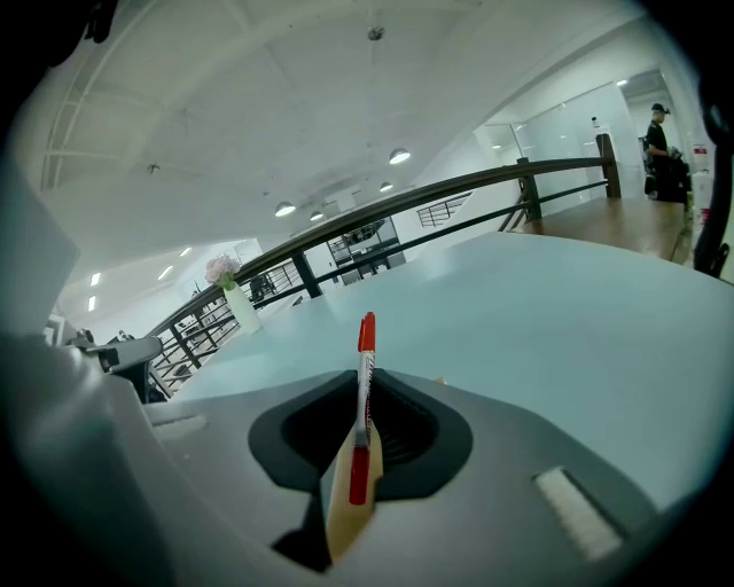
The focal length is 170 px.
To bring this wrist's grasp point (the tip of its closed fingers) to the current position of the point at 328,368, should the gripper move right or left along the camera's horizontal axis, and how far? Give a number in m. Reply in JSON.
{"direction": "left", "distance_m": 0.054}

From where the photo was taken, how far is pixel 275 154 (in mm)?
3096

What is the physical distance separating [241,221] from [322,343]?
5233 mm

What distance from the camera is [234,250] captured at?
523.6 cm

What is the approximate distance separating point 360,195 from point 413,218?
265.7cm

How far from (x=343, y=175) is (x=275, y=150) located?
2.895 metres

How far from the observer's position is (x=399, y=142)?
175.51 inches

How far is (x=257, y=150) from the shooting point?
268.9cm

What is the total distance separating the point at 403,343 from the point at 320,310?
0.356 m

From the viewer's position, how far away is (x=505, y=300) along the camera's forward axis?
242 millimetres

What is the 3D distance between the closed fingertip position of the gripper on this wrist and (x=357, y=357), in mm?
175

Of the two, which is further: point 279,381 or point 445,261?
point 445,261

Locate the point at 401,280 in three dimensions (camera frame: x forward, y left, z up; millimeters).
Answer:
(524, -108, 21)

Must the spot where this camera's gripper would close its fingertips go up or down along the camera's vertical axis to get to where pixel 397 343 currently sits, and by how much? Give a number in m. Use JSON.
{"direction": "down", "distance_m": 0.036}

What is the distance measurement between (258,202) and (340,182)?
118.76 inches

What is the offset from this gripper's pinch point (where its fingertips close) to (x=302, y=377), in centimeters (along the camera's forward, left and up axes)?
(15.6, 10.0, -9.9)

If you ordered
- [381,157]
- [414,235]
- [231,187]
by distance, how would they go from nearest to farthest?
[231,187]
[381,157]
[414,235]

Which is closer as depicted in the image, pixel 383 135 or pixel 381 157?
pixel 383 135

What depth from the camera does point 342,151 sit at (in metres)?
4.168

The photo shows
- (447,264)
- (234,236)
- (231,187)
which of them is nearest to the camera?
(447,264)

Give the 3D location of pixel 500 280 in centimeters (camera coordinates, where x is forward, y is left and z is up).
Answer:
(30.1, -27.0, 1.4)

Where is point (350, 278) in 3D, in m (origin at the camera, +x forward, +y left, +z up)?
(8.747, 0.809, 0.458)

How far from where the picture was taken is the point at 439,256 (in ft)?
1.961

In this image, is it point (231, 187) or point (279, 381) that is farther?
point (231, 187)

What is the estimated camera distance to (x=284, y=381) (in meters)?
0.267

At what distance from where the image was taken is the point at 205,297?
0.872 m

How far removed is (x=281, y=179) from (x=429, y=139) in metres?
4.161
